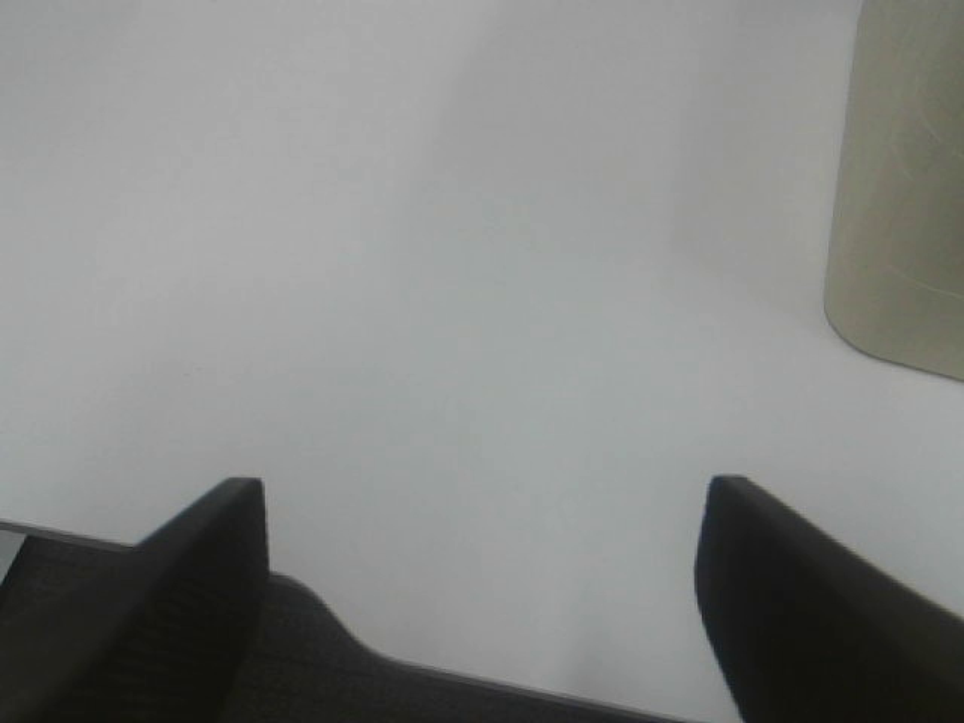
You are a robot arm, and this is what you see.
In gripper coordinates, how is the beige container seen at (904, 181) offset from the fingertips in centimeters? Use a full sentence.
In gripper coordinates, the offset from the fingertips to the beige container seen at (904, 181) is 18.0 centimeters to the right, 1.9 centimeters up and 21.3 centimeters forward.
